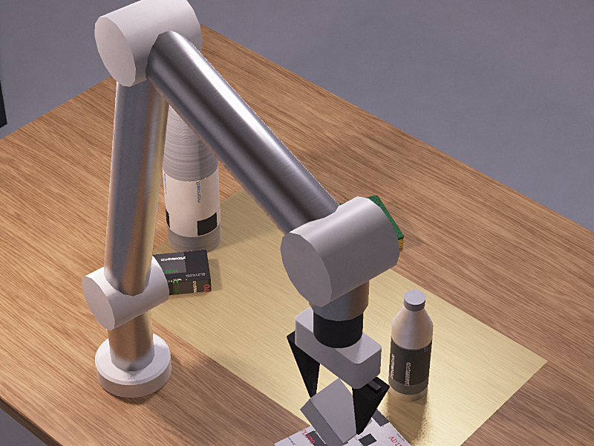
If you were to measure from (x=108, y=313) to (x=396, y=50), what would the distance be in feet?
7.535

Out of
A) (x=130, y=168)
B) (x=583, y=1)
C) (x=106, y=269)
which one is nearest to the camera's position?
(x=130, y=168)

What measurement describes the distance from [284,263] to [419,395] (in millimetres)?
649

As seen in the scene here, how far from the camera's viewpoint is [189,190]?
2242mm

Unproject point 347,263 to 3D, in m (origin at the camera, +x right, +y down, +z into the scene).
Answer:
(0.051, 0.041, 1.452)

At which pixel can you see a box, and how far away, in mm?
(185, 271), 2264 mm

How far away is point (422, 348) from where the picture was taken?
202.7cm

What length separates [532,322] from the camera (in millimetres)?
2219

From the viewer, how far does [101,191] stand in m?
2.454

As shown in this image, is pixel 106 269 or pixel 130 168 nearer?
pixel 130 168

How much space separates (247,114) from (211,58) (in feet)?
4.003

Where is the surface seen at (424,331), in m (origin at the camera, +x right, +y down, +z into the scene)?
(0.178, 0.151, 2.012)

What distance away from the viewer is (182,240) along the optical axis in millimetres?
2315

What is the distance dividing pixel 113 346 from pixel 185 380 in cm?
12.6

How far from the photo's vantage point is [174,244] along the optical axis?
2.333m

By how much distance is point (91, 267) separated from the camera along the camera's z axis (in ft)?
7.582

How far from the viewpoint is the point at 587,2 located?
4326mm

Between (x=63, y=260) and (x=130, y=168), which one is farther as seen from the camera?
(x=63, y=260)
